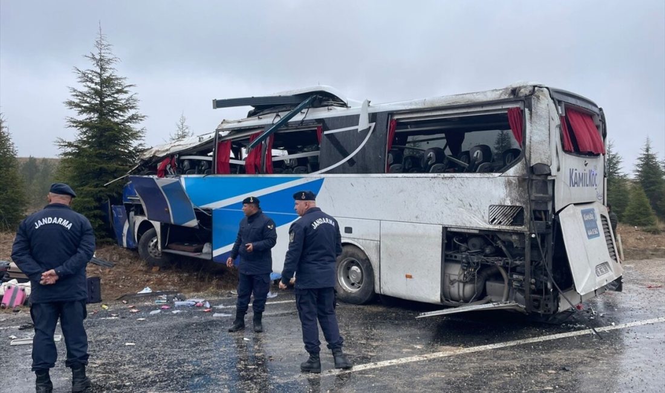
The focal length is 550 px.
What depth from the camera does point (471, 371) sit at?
17.9 feet

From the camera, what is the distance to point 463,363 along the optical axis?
18.7 feet

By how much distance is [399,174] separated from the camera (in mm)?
7719

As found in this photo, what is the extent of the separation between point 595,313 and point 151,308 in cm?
669

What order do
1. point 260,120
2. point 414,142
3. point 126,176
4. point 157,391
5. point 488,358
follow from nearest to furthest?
point 157,391 → point 488,358 → point 414,142 → point 260,120 → point 126,176

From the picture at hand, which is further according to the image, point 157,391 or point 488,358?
point 488,358

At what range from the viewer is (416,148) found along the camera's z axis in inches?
309

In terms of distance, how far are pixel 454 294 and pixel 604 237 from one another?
2.25m

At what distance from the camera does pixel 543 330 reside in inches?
279

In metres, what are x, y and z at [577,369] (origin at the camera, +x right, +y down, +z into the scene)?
(2.43, 1.72, 5.52)

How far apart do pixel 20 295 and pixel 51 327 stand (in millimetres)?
4340

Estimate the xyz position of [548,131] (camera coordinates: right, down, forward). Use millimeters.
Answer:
(2493, -752, 6414)

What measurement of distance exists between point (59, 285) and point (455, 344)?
167 inches

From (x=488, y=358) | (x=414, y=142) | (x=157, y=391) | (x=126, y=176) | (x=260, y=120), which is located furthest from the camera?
(x=126, y=176)

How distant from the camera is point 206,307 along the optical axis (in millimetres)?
8680

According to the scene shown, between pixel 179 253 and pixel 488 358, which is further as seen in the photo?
pixel 179 253

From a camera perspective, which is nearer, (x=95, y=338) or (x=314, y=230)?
(x=314, y=230)

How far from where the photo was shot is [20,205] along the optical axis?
1750cm

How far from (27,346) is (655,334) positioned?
7.60 m

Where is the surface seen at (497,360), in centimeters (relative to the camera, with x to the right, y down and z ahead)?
(173, 172, 581)

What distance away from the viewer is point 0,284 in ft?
29.8

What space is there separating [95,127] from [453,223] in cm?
1035

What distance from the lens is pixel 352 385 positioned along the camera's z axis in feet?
16.6
